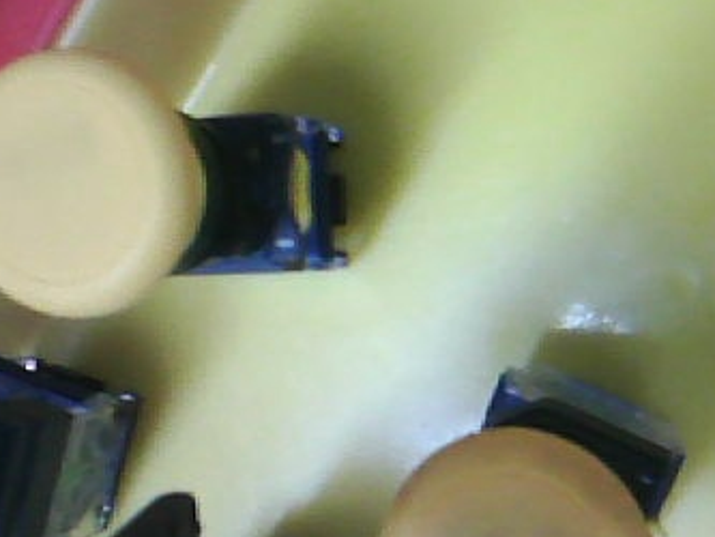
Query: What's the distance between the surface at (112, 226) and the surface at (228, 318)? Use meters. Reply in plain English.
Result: Approximately 0.082 metres.
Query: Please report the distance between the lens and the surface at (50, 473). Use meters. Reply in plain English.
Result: I'd estimate 0.220 metres.
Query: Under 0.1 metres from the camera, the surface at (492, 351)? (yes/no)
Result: no
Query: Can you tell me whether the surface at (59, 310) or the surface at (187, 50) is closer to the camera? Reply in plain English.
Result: That's the surface at (59, 310).
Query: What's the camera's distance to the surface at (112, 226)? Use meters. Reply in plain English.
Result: It's 0.157 metres away.
